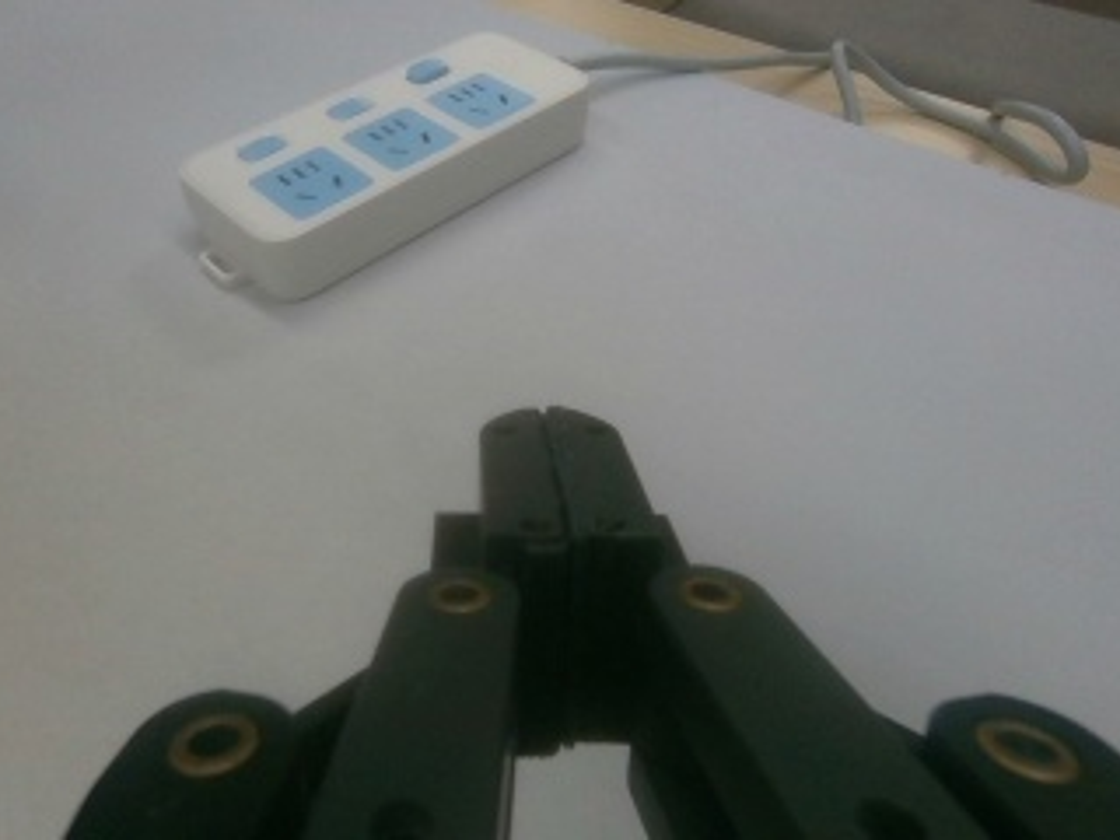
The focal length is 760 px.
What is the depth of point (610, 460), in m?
0.098
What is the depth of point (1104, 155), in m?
0.364
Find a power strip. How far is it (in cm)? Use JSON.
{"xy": [334, 183], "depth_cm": 27.5}
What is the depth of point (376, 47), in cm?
41.1
